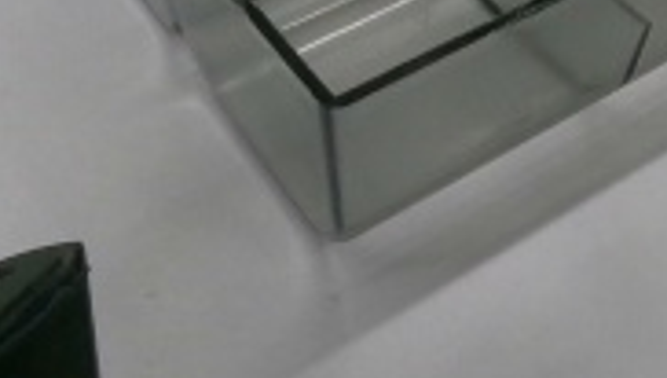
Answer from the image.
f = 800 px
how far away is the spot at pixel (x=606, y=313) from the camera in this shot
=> 13.1 cm
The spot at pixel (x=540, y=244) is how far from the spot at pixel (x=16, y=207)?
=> 9.7 cm
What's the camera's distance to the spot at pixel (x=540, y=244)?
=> 14.0 cm
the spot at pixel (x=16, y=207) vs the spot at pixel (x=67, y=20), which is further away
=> The spot at pixel (x=67, y=20)
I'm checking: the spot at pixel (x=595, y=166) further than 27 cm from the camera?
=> No
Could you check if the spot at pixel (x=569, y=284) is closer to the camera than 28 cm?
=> Yes
